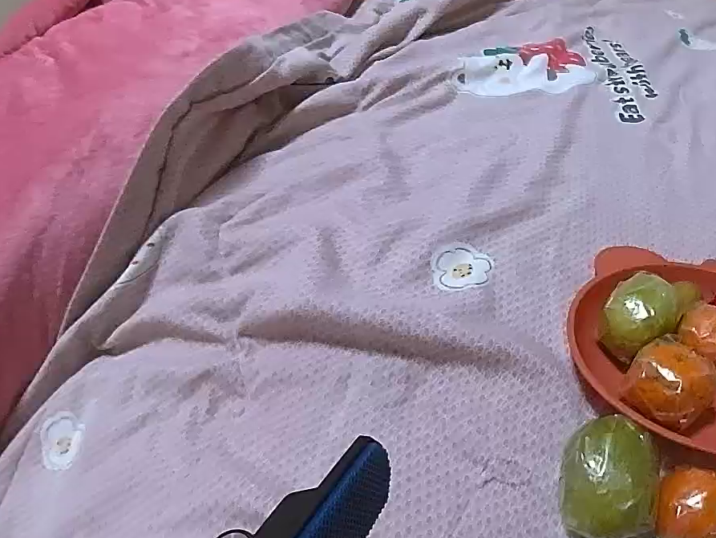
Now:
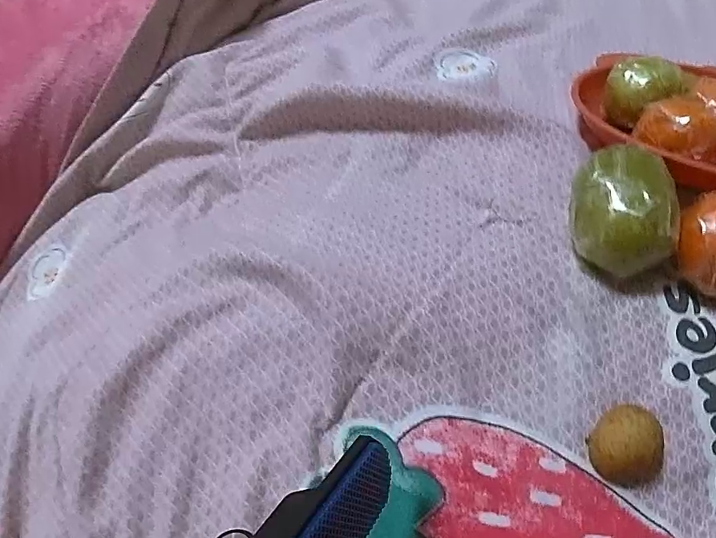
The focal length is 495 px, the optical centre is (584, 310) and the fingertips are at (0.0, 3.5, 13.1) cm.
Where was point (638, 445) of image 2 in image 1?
out of view
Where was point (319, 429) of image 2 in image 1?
out of view
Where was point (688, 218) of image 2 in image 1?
[667, 492]
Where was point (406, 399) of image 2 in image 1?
out of view
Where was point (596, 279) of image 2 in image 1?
out of view
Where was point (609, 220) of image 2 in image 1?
[595, 510]
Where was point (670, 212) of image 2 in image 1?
[650, 500]
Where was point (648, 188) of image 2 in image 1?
[632, 476]
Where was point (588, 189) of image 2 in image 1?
[578, 473]
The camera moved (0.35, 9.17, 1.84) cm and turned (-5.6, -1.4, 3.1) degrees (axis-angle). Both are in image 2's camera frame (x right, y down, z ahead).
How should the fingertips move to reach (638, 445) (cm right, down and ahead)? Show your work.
Same point in image 1: out of view, so can't triangulate
Depth by eye ≈ 14.4 cm
Right of the camera ≈ 1.6 cm
Down from the camera ≈ 4.1 cm
From the fingertips = (right, down, depth) - fingertips = (1.6, 4.1, 14.4) - (0.0, 3.5, 13.1) = (1.6, 0.6, 1.3) cm
Would the fingertips close on that exact spot? maybe
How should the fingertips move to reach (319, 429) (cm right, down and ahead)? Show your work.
Same point in image 1: out of view, so can't triangulate
Depth by eye ≈ 13.4 cm
Right of the camera ≈ -8.2 cm
Down from the camera ≈ 3.7 cm
From the fingertips = (right, down, depth) - fingertips = (-8.2, 3.7, 13.4) - (0.0, 3.5, 13.1) = (-8.2, 0.2, 0.3) cm
Would the fingertips close on that exact spot? no
